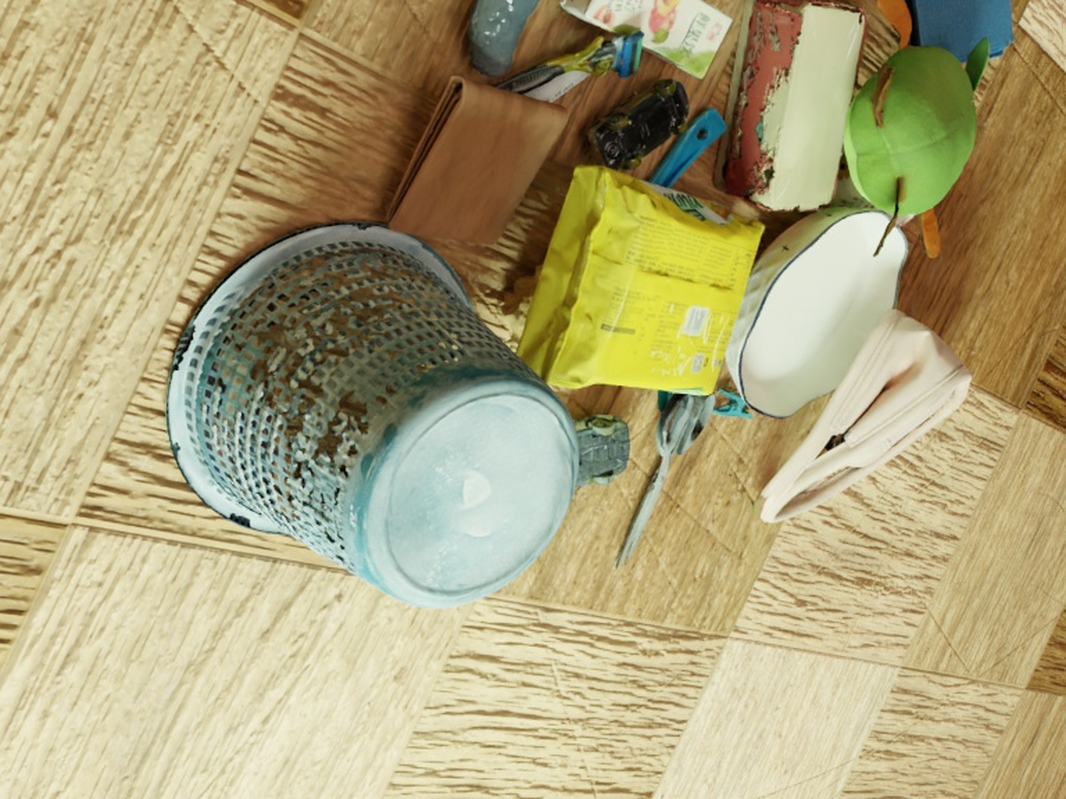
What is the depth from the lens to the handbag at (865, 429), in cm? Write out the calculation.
Opposite edges: (910, 317), (767, 522)
Physical size parallel to the image plane ≈ 23.2 cm
Apparent size = sqrt((910 - 767)^2 + (522 - 317)^2) = 250 px
Focal length ≈ 1270 px
Distance = focal length * physical size / apparent size = 1270 * 23.2 / 250 = 117.9 cm
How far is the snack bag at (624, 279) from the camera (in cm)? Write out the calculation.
Opposite edges: (631, 175), (565, 389)
Physical size parallel to the image plane ≈ 16.6 cm
Apparent size = sqrt((631 - 565)^2 + (389 - 175)^2) = 224 px
Distance = focal length * physical size / apparent size = 1270 * 16.6 / 224 = 94.1 cm
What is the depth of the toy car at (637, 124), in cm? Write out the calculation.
Opposite edges: (594, 160), (686, 91)
Physical size parallel to the image plane ≈ 8.6 cm
Apparent size = sqrt((686 - 594)^2 + (160 - 91)^2) = 115 px
Distance = focal length * physical size / apparent size = 1270 * 8.6 / 115 = 95.0 cm
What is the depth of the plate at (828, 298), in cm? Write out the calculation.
Opposite edges: (879, 210), (744, 401)
Physical size parallel to the image plane ≈ 20.5 cm
Apparent size = sqrt((879 - 744)^2 + (401 - 210)^2) = 234 px
Distance = focal length * physical size / apparent size = 1270 * 20.5 / 234 = 111.3 cm
